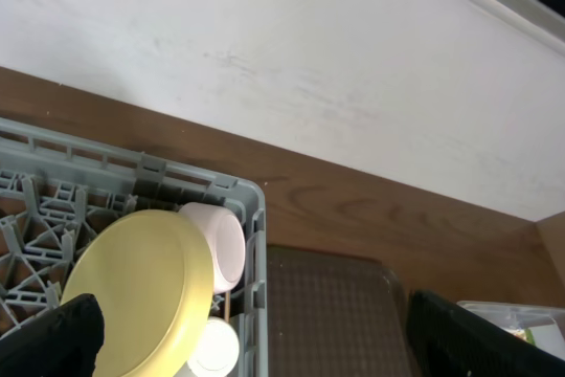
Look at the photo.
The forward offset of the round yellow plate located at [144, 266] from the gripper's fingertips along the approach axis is 7 inches.
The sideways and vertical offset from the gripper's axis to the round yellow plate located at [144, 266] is 4 inches left and 5 inches down.
